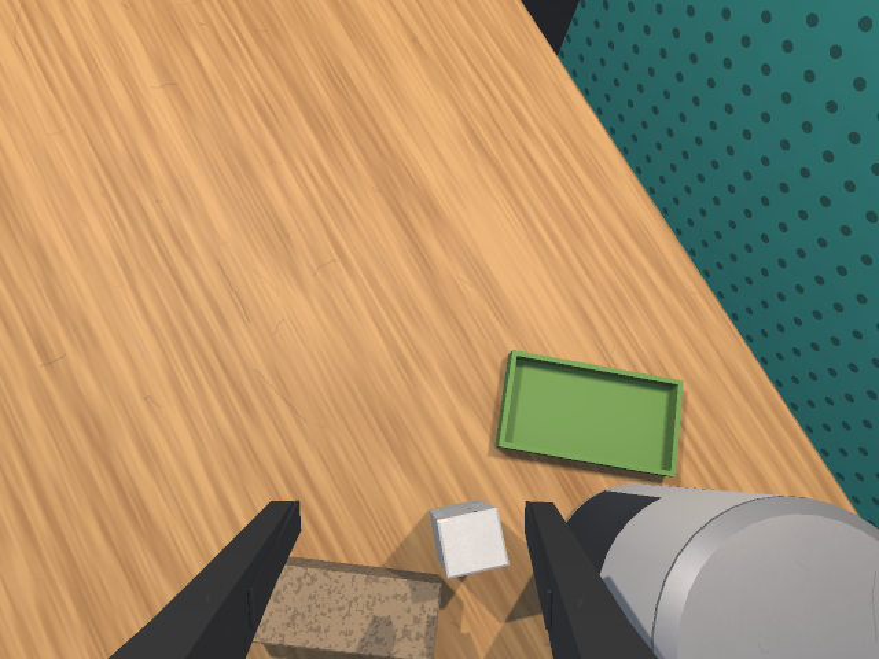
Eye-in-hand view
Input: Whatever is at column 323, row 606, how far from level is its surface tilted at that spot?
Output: 0°
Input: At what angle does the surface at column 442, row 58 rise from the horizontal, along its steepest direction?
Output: 0°
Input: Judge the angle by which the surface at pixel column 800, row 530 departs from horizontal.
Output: 0°
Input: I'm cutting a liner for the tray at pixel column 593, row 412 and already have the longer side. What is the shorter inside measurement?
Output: 3.6 centimeters
